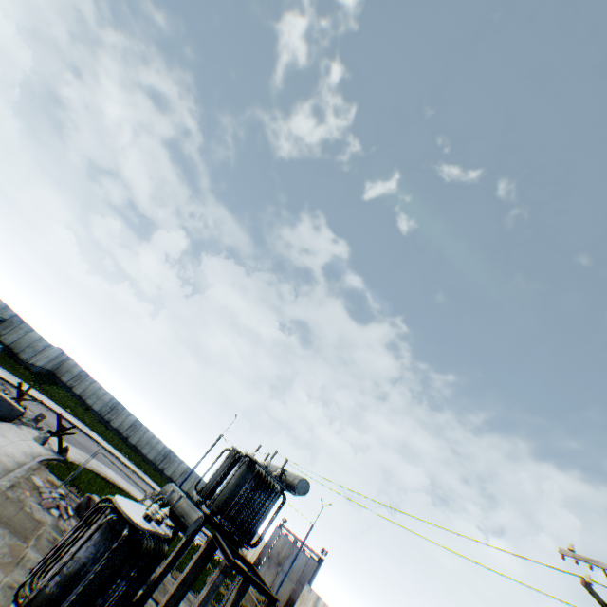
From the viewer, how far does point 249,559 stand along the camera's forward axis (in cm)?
3969

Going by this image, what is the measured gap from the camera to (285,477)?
16.0 m

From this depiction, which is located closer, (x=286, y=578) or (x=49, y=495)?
(x=49, y=495)

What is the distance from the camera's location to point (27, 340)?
112ft

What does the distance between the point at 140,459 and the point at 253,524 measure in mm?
39028

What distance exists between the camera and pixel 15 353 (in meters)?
33.4

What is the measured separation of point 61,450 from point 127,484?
937 centimetres

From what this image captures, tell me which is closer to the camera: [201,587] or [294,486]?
[294,486]

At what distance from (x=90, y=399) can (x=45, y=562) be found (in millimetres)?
45692

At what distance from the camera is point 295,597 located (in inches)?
1203

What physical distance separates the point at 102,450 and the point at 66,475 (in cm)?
1608

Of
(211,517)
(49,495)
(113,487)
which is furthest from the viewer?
(113,487)

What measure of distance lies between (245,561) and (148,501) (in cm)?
2068

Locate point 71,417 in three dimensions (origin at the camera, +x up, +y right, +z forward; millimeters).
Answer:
(-11897, -24140, 31594)

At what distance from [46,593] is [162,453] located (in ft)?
151

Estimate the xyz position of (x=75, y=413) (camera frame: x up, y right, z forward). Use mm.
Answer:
(-12719, -26258, 34938)

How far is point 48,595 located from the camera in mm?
7434

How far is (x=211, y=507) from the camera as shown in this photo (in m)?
13.4

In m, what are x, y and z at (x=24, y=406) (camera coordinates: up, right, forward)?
(-7.13, -19.36, 21.03)

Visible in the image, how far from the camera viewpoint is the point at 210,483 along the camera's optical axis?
15703 mm

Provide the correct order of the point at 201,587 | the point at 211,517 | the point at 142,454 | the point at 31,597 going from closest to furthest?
the point at 31,597 → the point at 211,517 → the point at 201,587 → the point at 142,454

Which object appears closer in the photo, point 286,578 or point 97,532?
point 97,532

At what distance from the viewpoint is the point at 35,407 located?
83.0 feet
